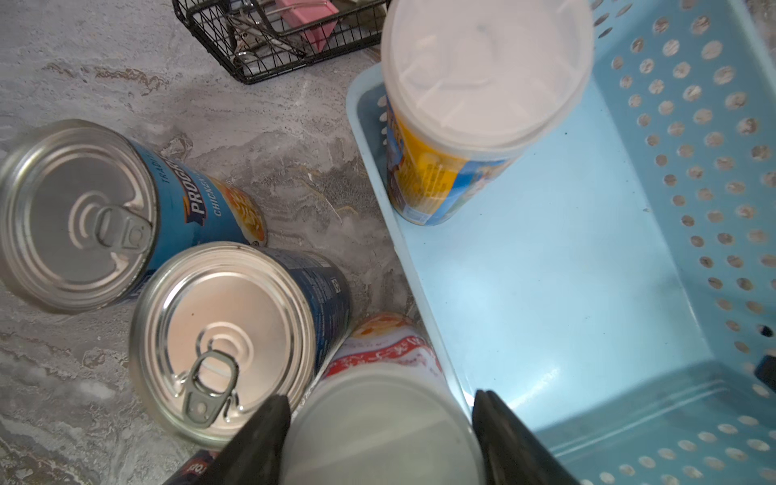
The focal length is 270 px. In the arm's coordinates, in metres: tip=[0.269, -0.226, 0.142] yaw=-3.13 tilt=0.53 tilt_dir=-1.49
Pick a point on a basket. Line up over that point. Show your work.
Basket: pixel (594, 283)
Where the gripper would land: (387, 323)
Offset right in the image ≈ 0.164 m
Offset up in the image ≈ 0.030 m
Image right, in the arm's axes = (cos(yaw), sin(yaw)) = (cos(-3.13), sin(-3.13)) = (-1.000, -0.012)
Image up, in the arm's axes = (-sin(yaw), cos(yaw)) = (0.012, -1.000)
Move = offset right × image right + offset up × image up = 0.164 × (-1.000, -0.012) + 0.030 × (0.012, -1.000) = (-0.164, -0.032) m
Target = tip + move = (0.269, -0.226) + (-0.164, -0.032) = (0.105, -0.258) m
Distance to move = √((-0.164)² + (-0.032)²) = 0.167 m
Lined up before moving (within 0.02 m)? 0.167 ≥ 0.02, so no
